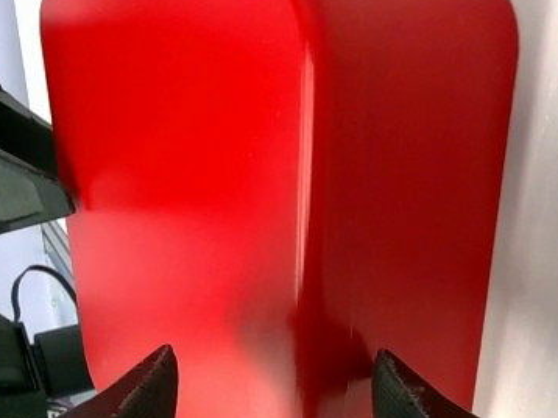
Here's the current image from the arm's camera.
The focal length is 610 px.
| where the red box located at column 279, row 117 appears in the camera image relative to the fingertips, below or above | above |
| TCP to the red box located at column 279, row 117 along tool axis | 2.6 cm |
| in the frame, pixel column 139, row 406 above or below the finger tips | below |
